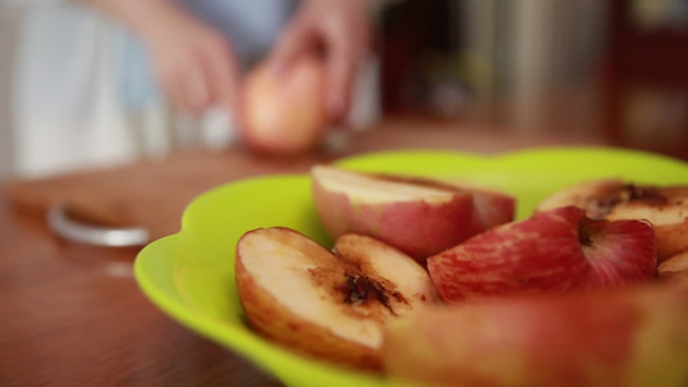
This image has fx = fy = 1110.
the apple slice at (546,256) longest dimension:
8 centimeters
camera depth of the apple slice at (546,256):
36 centimeters
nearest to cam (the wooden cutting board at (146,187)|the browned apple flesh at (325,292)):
the browned apple flesh
